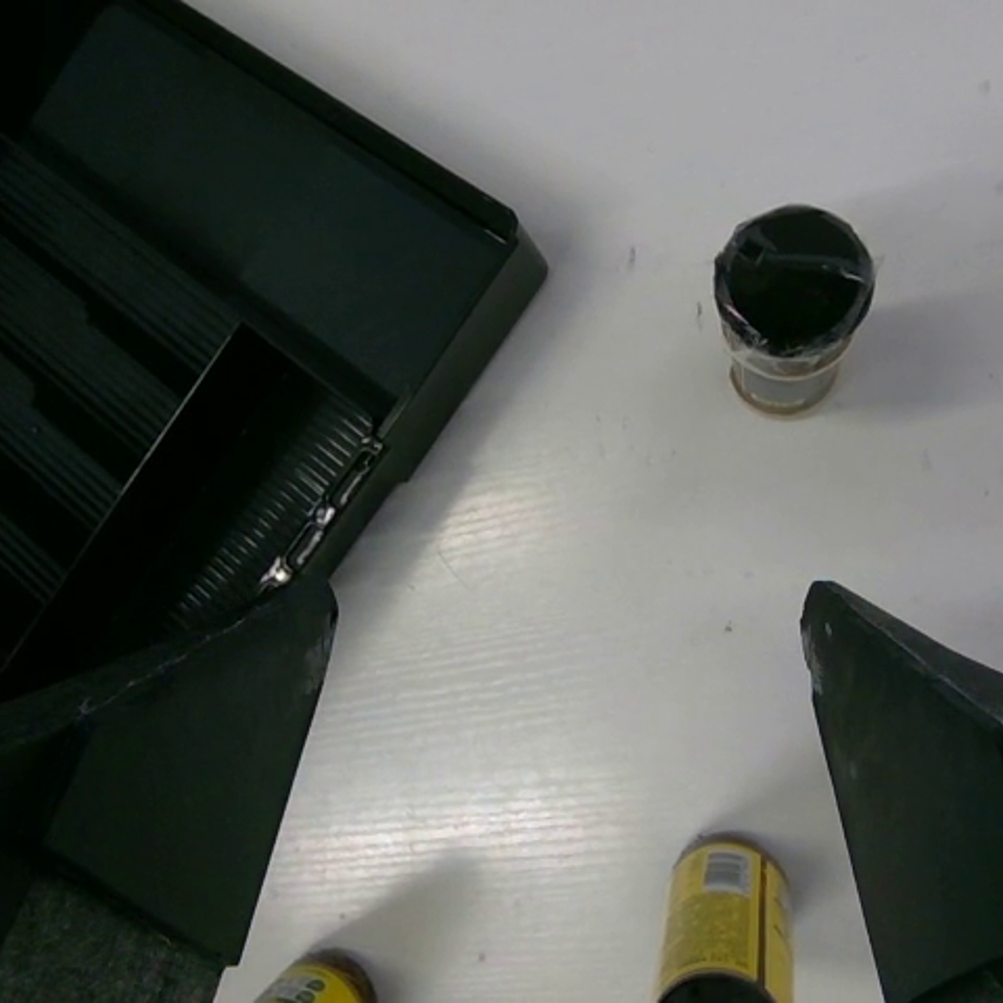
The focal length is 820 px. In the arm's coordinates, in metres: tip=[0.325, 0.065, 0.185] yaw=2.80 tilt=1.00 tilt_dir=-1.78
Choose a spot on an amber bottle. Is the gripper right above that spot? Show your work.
Amber bottle: at (728, 930)
Where the gripper would land: (679, 592)
Gap right in the image ≈ 0.021 m
Gap up in the image ≈ -0.095 m
Image right, in the arm's axes = (cos(yaw), sin(yaw)) = (cos(2.80), sin(2.80)) = (-0.942, 0.335)
Image up, in the arm's axes = (-sin(yaw), cos(yaw)) = (-0.335, -0.942)
Move = gap right * image right + gap up * image up = 0.021 * (-0.942, 0.335) + (-0.095) * (-0.335, -0.942) = (0.012, 0.097) m
Goal = tip + move = (0.325, 0.065) + (0.012, 0.097) = (0.337, 0.162) m
Length of the move = sqrt(0.012^2 + 0.097^2) = 0.098 m
Lined up (within 0.02 m)? 0.098 >= 0.02, so no
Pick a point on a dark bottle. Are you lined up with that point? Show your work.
Dark bottle: at (792, 308)
Where the gripper would land: (679, 592)
Gap right in the image ≈ 0.044 m
Gap up in the image ≈ 0.074 m
Image right, in the arm's axes = (cos(yaw), sin(yaw)) = (cos(2.80), sin(2.80)) = (-0.942, 0.335)
Image up, in the arm's axes = (-sin(yaw), cos(yaw)) = (-0.335, -0.942)
Move = gap right * image right + gap up * image up = 0.044 * (-0.942, 0.335) + 0.074 * (-0.335, -0.942) = (-0.066, -0.055) m
Goal = tip + move = (0.325, 0.065) + (-0.066, -0.055) = (0.259, 0.010) m
Length of the move = sqrt((-0.066)^2 + (-0.055)^2) = 0.086 m
Lined up (within 0.02 m)? 0.086 >= 0.02, so no
